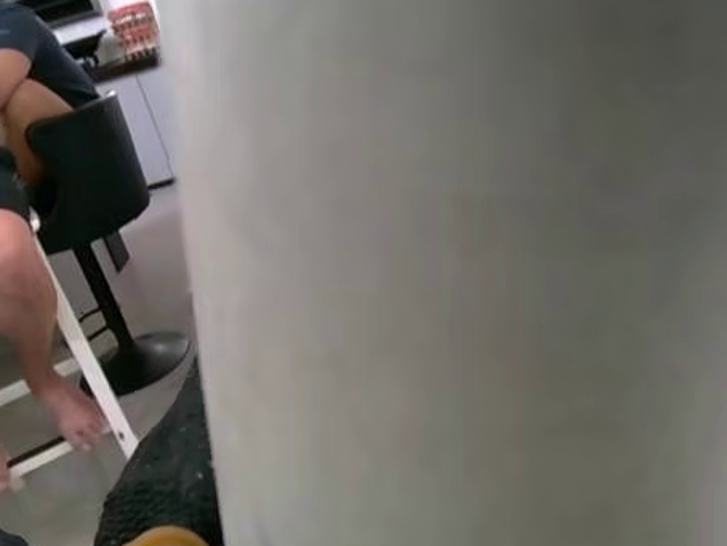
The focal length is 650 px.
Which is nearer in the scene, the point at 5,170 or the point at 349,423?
the point at 349,423

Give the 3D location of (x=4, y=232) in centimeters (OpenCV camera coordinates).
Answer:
(-58.1, -6.5, 101.2)

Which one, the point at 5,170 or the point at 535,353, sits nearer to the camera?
the point at 535,353

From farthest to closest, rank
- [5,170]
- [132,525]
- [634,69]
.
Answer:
1. [5,170]
2. [132,525]
3. [634,69]

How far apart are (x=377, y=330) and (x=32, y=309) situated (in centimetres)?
117.6

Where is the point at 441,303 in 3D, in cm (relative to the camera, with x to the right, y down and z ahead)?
(0.6, 0.2, 5.2)

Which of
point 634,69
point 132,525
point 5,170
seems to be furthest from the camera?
point 5,170

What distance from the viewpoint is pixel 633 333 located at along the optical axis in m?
0.052

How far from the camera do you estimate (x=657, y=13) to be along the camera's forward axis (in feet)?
0.144

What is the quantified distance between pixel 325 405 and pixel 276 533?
1.7 cm

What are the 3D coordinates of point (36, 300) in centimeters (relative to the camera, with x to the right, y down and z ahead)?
(-55.9, 4.6, 107.5)

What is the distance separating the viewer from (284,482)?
2.45 inches

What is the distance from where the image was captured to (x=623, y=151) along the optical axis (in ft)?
0.152

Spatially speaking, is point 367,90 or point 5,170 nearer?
point 367,90

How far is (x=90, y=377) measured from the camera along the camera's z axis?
4.036 feet

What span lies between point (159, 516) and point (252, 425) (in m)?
0.015

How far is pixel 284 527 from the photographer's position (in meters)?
0.064

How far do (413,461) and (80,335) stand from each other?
127.0 centimetres

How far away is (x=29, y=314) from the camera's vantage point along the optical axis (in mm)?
1083

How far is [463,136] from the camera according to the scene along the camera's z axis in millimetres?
47

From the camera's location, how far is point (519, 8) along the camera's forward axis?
0.044m
